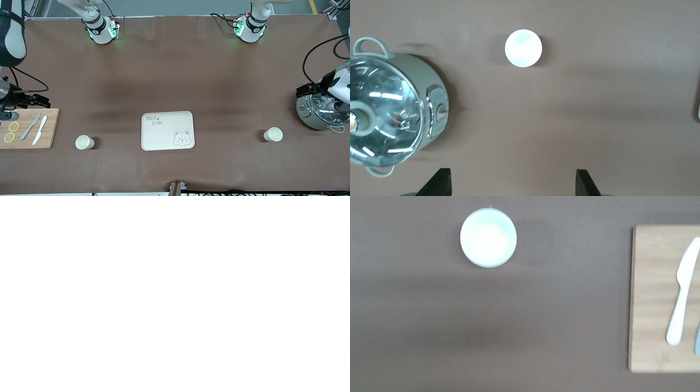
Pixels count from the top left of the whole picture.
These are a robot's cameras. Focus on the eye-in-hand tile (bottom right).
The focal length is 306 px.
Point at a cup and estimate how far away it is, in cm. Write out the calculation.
Location: (488, 238)
Endpoints: (488, 208), (488, 268)
Size in pixels = 268 - 208 = 60 px
Actual size ~ 7.9 cm
Distance from the camera = focal length * actual size / size in pixels = 306 * 7.9 / 60 = 40.3 cm
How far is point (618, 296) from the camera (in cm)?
49.8
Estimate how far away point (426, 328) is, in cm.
50.4
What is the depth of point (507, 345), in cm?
50.7
